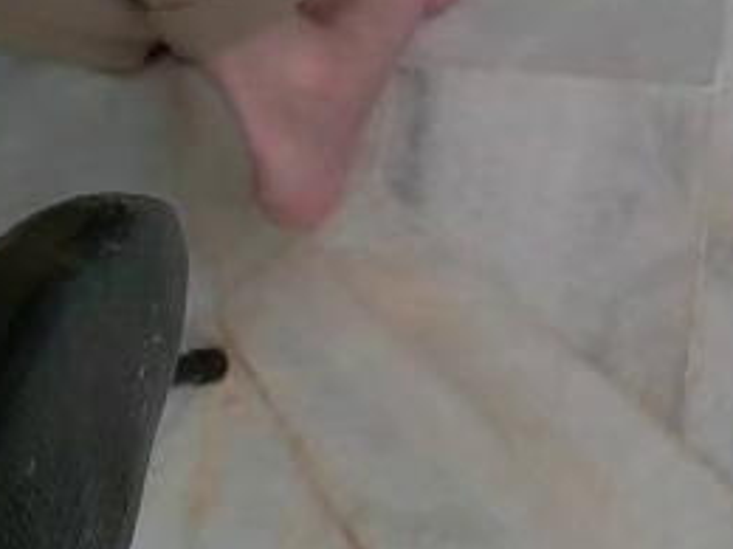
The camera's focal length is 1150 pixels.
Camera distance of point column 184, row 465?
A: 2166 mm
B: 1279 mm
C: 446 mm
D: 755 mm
D: 755 mm
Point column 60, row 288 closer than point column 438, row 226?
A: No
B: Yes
B: Yes
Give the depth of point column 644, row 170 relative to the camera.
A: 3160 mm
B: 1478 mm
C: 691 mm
C: 691 mm
